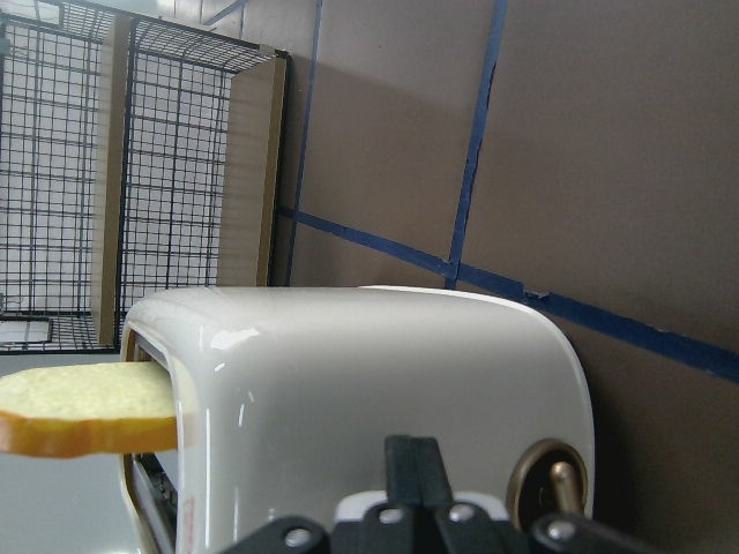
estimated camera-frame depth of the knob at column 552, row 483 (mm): 187
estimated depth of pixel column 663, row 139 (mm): 206
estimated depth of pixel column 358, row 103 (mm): 414
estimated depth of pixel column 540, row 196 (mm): 258
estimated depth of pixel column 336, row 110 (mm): 445
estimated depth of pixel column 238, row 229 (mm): 610
